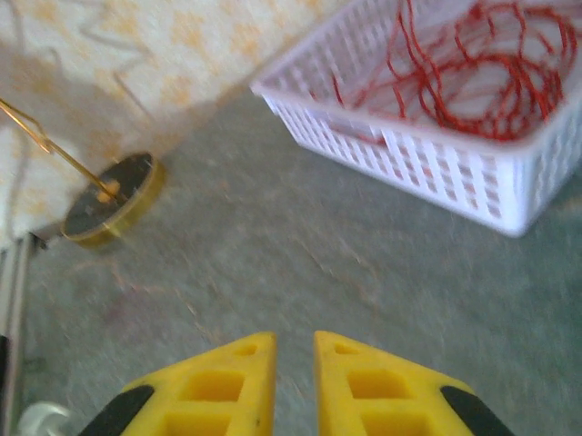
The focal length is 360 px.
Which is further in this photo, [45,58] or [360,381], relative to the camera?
[45,58]

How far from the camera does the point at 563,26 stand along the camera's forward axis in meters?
0.306

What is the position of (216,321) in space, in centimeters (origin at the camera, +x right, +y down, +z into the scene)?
(-6.2, 8.5, 28.5)

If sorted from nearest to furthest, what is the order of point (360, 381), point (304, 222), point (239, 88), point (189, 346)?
point (360, 381) → point (189, 346) → point (304, 222) → point (239, 88)

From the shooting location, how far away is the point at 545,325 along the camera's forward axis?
0.187m

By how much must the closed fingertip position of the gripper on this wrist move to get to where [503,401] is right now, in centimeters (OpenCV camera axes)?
(10.3, 5.8, 8.2)

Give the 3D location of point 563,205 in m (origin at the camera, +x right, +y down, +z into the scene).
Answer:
(0.169, -0.006, 0.222)

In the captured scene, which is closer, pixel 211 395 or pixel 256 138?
pixel 211 395

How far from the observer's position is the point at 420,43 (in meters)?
0.396

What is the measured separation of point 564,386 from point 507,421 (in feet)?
0.103

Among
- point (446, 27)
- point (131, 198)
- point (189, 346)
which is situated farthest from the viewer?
point (131, 198)

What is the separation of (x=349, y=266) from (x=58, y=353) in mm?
300

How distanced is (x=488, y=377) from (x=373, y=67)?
0.324 m

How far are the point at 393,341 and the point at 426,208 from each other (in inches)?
4.09

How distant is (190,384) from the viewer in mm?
68

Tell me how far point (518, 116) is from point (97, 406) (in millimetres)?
404

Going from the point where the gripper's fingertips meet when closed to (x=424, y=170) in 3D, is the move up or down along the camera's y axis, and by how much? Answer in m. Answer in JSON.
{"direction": "up", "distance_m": 0.065}

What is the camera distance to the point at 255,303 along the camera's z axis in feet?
0.915

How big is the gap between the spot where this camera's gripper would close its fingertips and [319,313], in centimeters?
16.1

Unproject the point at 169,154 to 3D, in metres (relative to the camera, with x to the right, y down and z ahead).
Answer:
(-0.180, -0.087, 0.511)

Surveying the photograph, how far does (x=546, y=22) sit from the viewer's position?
12.80 inches

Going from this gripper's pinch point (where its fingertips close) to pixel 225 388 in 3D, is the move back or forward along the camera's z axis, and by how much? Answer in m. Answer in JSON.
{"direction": "back", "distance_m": 0.022}

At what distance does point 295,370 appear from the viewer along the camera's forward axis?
0.760ft

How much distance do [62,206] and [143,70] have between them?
0.840ft

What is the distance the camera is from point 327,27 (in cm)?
35.3

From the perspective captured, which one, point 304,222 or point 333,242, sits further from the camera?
point 304,222

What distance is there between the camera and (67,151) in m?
0.538
